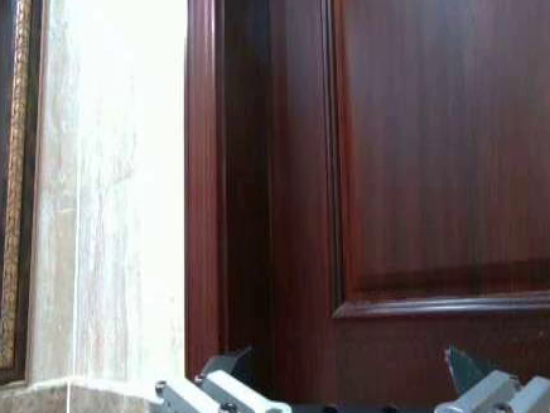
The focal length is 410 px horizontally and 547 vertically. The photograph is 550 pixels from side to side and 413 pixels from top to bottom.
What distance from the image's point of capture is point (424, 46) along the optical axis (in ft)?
1.75

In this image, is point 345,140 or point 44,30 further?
point 44,30

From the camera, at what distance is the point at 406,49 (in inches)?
21.68

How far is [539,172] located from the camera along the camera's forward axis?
429 millimetres

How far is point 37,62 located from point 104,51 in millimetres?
117

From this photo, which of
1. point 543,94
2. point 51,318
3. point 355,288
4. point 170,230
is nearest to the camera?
point 543,94

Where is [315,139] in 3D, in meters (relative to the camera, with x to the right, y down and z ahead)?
(0.065, -0.078, 0.636)

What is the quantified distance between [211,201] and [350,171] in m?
0.20

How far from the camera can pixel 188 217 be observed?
62.5 centimetres

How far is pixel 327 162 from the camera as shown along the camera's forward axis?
2.029 feet

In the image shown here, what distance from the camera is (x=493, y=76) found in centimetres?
47.1

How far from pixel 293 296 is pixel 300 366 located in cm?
8.1

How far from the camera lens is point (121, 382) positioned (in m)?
0.74

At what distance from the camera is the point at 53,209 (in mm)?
865

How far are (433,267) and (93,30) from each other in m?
0.79

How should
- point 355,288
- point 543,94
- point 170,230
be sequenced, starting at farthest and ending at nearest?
point 170,230 > point 355,288 > point 543,94

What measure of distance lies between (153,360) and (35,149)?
38.9cm

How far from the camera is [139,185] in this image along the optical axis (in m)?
0.77

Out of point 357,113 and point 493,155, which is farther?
point 357,113

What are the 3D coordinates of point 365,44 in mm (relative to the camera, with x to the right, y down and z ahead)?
(133, -178, 594)

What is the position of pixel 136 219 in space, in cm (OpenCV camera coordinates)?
(-24.0, 1.7, 76.2)

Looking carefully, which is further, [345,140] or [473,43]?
[345,140]

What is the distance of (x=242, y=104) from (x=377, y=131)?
8.51 inches
